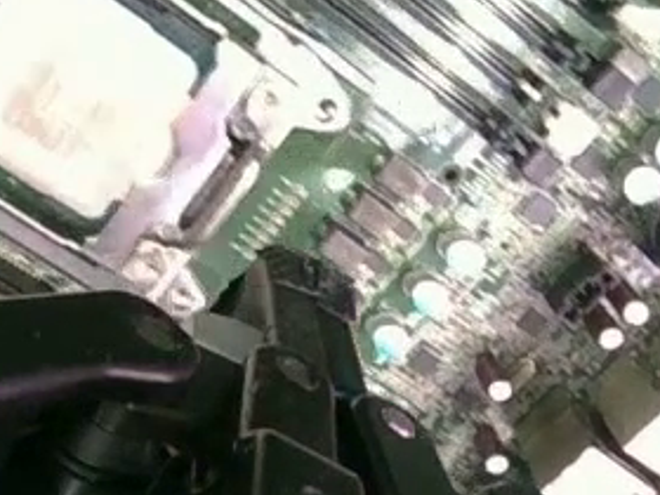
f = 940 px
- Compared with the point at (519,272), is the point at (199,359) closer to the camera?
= yep
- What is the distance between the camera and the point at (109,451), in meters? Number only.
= 0.102
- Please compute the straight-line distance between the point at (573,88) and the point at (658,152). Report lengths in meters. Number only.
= 0.027
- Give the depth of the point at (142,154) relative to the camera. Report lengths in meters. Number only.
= 0.203
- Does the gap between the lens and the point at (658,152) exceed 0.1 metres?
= yep
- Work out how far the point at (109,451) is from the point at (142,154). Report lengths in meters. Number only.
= 0.111
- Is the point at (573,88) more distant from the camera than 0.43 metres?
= nope
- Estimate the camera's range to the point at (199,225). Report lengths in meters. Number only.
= 0.214
